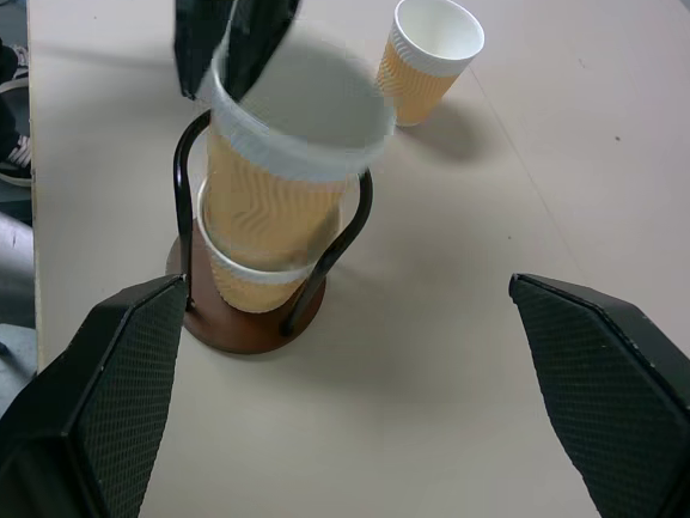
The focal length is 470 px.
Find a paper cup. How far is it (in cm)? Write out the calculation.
Location: (435, 36)
Edges: (390, 33), (451, 83)
Span in the image = sqrt((451 - 390)^2 + (83 - 33)^2) = 79 px
True span ≈ 5.9 cm
Depth = focal length * true span / span in the image = 470 * 5.9 / 79 = 35.1 cm
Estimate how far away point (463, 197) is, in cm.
39.2
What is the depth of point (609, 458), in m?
0.071
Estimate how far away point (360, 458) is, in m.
0.282
